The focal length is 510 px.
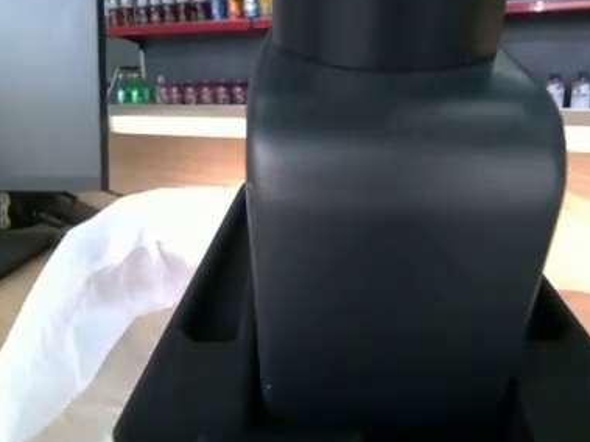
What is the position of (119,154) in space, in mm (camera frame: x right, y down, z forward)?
(-239, -91, 699)

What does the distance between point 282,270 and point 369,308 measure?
0.48 inches

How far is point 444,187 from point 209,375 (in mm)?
43

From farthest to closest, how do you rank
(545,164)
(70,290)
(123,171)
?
(123,171) → (70,290) → (545,164)

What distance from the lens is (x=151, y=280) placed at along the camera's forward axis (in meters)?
0.41

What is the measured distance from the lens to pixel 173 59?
2.61m

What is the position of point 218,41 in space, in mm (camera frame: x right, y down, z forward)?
(-375, -888, 2485)

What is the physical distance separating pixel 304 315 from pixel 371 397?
1.8cm

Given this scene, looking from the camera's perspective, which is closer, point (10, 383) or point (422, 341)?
point (422, 341)

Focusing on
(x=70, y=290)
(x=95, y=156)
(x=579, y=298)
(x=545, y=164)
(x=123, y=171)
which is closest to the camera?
(x=545, y=164)

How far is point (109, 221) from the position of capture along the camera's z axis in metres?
0.39

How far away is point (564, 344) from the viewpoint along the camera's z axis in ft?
0.26

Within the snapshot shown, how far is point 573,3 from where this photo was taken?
1.68 m

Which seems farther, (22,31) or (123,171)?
(123,171)

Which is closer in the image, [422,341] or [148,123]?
[422,341]

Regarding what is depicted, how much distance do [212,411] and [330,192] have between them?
0.04 meters

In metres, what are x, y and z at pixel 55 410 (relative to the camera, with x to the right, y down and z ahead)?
(-0.143, 0.113, 0.310)

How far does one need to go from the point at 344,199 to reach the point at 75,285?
34.0 cm

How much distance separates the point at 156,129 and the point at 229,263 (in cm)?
48.8

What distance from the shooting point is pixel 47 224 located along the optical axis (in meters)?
0.77

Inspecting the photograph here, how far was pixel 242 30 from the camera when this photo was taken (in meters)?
2.42

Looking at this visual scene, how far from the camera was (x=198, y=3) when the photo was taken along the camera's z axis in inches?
94.20

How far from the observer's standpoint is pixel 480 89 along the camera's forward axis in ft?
0.18
